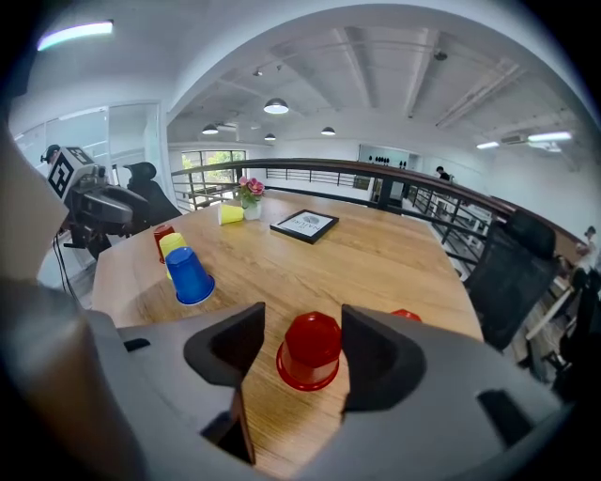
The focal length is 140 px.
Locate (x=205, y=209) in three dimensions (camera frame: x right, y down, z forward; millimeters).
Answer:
(-456, -130, 573)

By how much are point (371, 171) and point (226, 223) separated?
75.9cm

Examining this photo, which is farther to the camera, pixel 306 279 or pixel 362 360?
pixel 306 279

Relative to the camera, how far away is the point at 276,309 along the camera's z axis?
0.198 meters

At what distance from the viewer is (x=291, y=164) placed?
0.923 metres

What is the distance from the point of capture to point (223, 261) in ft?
0.934

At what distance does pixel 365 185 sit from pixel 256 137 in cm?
484.0

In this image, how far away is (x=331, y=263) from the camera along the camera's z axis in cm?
30.1

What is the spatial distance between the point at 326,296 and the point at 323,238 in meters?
0.197

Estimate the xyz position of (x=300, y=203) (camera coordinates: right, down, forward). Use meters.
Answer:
(-0.018, -0.171, 0.685)

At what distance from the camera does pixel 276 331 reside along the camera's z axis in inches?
6.64

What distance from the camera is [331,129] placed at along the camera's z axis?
13.639 feet

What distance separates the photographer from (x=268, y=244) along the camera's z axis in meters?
0.353

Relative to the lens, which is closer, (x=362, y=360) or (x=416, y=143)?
(x=362, y=360)

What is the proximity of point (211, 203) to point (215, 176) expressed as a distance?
16.430ft

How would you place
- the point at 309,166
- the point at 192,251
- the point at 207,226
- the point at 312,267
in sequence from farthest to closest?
the point at 309,166 > the point at 207,226 > the point at 312,267 > the point at 192,251

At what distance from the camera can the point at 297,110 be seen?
4137mm
